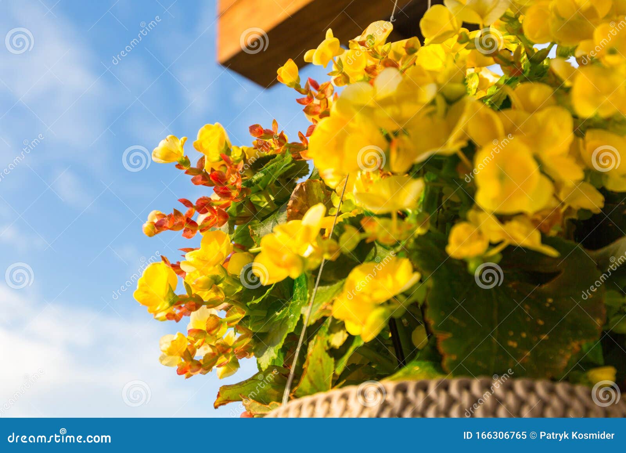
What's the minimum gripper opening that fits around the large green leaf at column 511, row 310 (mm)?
89 mm
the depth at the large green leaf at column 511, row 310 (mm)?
531 mm
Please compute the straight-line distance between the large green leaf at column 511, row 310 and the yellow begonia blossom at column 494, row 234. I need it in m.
0.069 m
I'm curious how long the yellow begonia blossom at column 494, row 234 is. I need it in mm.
62 mm
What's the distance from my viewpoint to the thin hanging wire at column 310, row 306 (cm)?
50.9 cm
